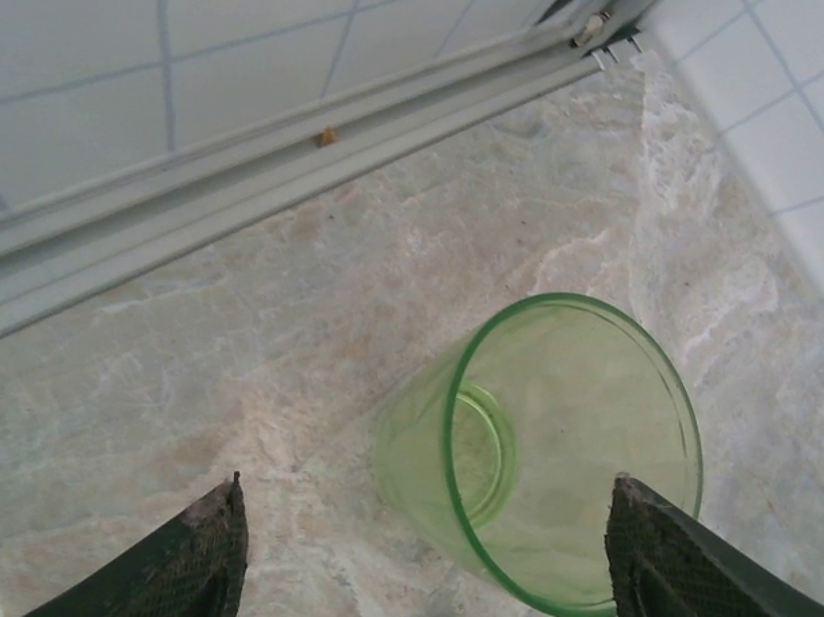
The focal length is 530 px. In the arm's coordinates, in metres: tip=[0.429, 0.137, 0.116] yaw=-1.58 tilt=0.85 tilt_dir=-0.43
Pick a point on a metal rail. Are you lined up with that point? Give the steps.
Metal rail: at (261, 163)
Where the gripper would land if lowered straight down: (300, 493)
Offset right in the image: about -0.018 m
Offset up in the image: about 0.162 m
Image right, in the arm's axes = (cos(yaw), sin(yaw)) = (cos(-1.58), sin(-1.58)) = (-0.009, -1.000)
Image up, in the arm's axes = (-sin(yaw), cos(yaw)) = (1.000, -0.009)
Move = offset right * image right + offset up * image up = -0.018 * (-0.009, -1.000) + 0.162 * (1.000, -0.009) = (0.162, 0.017) m
Target = tip + move = (0.429, 0.137) + (0.162, 0.017) = (0.591, 0.154) m
Distance to move = sqrt(0.162^2 + 0.017^2) = 0.163 m
Lined up (within 0.02 m)? 0.163 >= 0.02, so no
